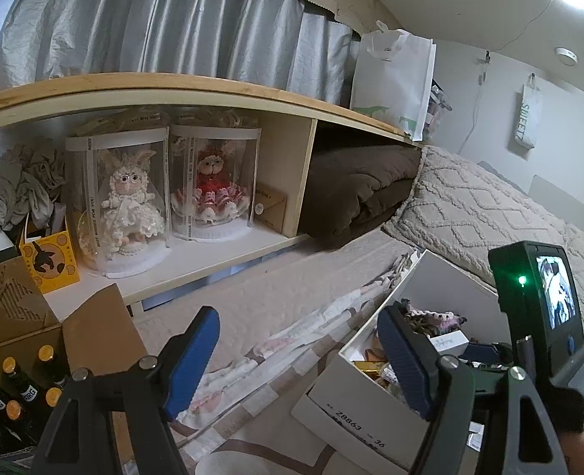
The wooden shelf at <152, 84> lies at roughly 21 centimeters from the camera.
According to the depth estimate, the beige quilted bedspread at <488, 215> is 64 centimeters from the camera.
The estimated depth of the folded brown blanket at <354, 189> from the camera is 52 centimeters.
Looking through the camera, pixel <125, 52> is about 35 centimeters away.
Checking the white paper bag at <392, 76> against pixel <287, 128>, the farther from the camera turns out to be the white paper bag at <392, 76>.
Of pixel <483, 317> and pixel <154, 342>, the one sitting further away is pixel <483, 317>.
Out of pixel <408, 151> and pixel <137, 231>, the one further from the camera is pixel <408, 151>.
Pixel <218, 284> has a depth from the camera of 41 centimeters.
